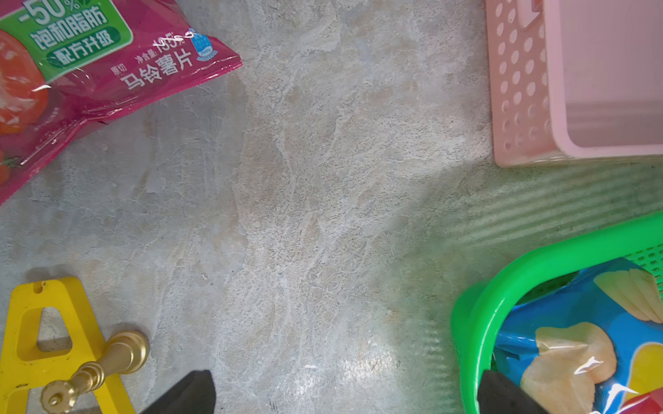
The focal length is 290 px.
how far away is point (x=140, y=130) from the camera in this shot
Roughly 240 mm
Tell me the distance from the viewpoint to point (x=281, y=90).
Roughly 246 mm
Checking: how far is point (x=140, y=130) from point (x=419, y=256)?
Roughly 246 mm
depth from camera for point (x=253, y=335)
Roughly 235 mm
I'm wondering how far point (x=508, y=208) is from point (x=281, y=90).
Roughly 219 mm
